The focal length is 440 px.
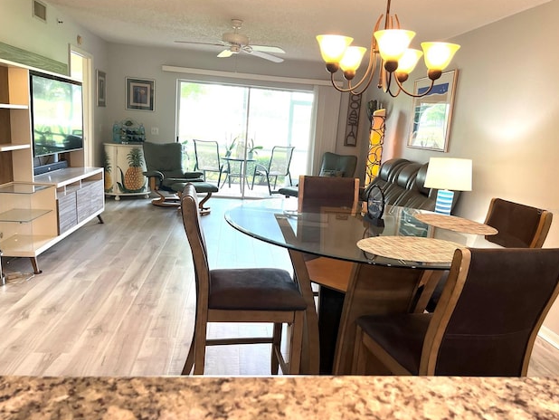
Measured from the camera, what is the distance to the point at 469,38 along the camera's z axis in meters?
4.15

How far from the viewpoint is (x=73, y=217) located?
13.4 ft

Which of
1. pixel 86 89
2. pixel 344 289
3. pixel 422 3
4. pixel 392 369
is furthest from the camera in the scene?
pixel 86 89

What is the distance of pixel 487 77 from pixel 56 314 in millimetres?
3832

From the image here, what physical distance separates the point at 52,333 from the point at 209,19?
11.1ft

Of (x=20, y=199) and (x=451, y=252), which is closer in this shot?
(x=451, y=252)

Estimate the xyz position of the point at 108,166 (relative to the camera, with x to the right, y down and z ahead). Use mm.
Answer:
(-2482, -635, 6334)

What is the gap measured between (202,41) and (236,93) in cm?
141

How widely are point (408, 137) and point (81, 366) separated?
14.7ft

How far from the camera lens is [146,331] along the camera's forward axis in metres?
2.57

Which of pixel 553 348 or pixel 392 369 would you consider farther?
pixel 553 348

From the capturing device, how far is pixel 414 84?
5344mm

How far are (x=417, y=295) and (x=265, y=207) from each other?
103 centimetres

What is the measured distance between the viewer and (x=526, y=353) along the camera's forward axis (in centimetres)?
146

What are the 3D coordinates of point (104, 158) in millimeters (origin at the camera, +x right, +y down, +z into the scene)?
(-2570, -750, 6424)

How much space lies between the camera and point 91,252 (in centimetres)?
393

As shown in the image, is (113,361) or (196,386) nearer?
(196,386)

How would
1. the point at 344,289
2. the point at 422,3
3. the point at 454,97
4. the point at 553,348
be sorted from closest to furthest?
the point at 344,289 → the point at 553,348 → the point at 422,3 → the point at 454,97

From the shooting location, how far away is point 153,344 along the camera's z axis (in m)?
2.44

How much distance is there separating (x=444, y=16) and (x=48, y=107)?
3.60m

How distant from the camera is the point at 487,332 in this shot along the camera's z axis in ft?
4.50

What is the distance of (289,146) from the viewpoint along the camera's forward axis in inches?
287

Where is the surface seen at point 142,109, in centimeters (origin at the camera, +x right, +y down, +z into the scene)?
(-213, -157, 680)
